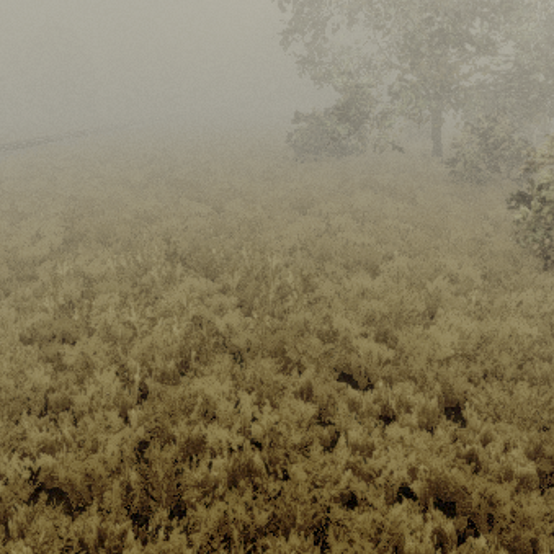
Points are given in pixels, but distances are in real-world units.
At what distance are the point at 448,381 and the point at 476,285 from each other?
12.1 ft

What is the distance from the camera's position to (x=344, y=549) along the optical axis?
13.9 ft

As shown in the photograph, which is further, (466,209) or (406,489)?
(466,209)

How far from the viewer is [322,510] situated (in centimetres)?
474

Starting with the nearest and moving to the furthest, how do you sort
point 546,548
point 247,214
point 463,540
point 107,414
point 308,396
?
1. point 546,548
2. point 463,540
3. point 107,414
4. point 308,396
5. point 247,214

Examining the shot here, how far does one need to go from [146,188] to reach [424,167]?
36.2ft

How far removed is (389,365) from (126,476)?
3566 mm

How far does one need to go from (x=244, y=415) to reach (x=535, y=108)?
729 inches

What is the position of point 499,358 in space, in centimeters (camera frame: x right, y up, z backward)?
(263, -94, -652)

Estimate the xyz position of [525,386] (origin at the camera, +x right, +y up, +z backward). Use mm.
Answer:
(2555, -1106, -5706)

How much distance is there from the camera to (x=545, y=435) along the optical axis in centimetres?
557

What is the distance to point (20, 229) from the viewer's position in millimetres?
13639

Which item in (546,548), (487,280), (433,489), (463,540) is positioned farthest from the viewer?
(487,280)

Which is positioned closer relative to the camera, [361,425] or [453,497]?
[453,497]

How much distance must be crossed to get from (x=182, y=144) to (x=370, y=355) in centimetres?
2807

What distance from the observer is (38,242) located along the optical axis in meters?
11.7

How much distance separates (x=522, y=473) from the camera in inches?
207

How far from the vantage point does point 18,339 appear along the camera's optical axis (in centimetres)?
782

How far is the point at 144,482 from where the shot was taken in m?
4.77

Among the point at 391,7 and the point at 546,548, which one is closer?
the point at 546,548

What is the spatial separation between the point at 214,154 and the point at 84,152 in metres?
8.17

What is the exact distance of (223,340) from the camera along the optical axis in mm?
8225
